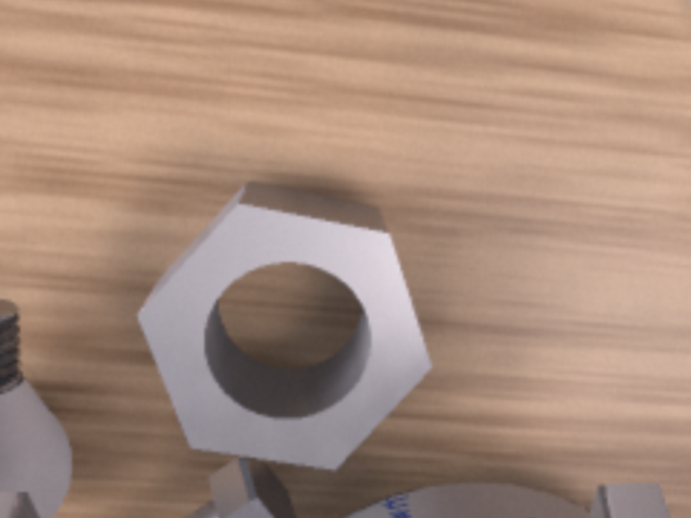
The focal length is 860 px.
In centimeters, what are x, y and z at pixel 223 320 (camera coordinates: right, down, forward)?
(-2.1, 1.0, 15.0)

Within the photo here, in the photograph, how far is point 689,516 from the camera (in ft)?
0.538

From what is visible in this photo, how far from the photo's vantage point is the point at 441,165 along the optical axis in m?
0.145

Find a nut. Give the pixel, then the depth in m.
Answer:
[272,395], 0.141 m

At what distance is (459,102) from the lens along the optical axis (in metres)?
0.142

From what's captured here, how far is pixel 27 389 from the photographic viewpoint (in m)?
0.139

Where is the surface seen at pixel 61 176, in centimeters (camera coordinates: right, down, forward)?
(-4.6, -1.4, 14.3)

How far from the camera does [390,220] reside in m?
0.147

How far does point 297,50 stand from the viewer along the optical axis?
5.47 inches

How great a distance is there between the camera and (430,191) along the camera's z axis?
14.6cm

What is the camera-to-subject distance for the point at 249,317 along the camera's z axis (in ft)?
0.493
